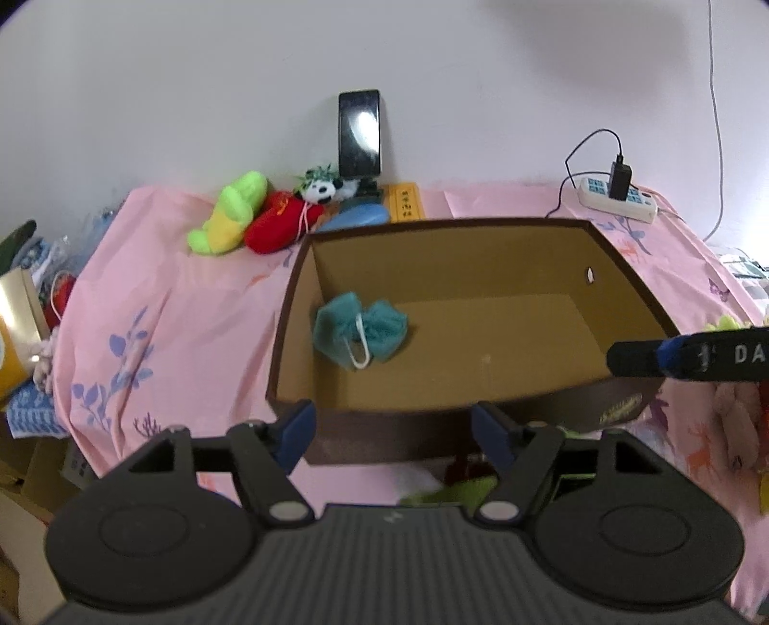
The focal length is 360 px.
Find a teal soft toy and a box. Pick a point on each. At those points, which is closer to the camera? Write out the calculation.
Teal soft toy: pixel (342, 324), depth ≈ 36.3 cm
Box: pixel (516, 309), depth ≈ 41.4 cm
Compare the depths: 36.3 < 41.4
Closer to the camera: teal soft toy
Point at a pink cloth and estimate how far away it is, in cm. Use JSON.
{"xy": [167, 335], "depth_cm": 42.9}
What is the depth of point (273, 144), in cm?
59.7
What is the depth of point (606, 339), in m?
0.34
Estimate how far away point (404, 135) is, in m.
0.60
